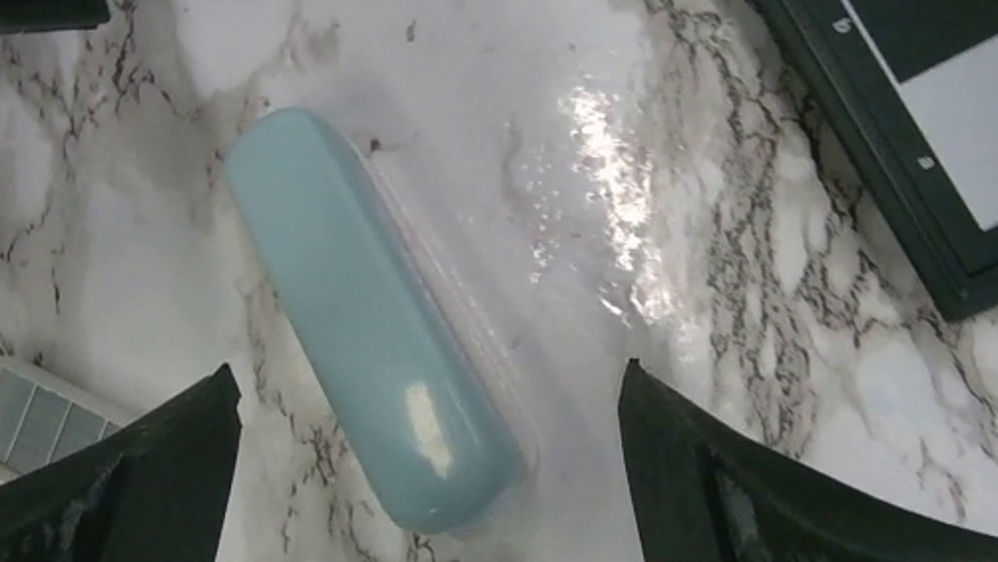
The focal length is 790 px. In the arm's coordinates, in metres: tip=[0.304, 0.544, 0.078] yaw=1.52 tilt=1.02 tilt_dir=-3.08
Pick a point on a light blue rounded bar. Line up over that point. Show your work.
Light blue rounded bar: pixel (435, 445)
Where the gripper would land: (436, 392)
Gap right in the picture ≈ 0.000 m
Gap up in the picture ≈ -0.010 m
Picture right, in the arm's axes = (cos(yaw), sin(yaw)) = (cos(1.52), sin(1.52)) = (0.051, 0.999)
Picture up, in the arm's axes = (-sin(yaw), cos(yaw)) = (-0.999, 0.051)
Move = gap right * picture right + gap up * picture up = 0.000 * (0.051, 0.999) + (-0.010) * (-0.999, 0.051) = (0.010, -0.001) m
New position = tip + move = (0.304, 0.544) + (0.010, -0.001) = (0.314, 0.543) m
Distance to move = sqrt(0.010^2 + (-0.001)^2) = 0.010 m
Already lined up (within 0.02 m)? 0.010 < 0.02, so yes
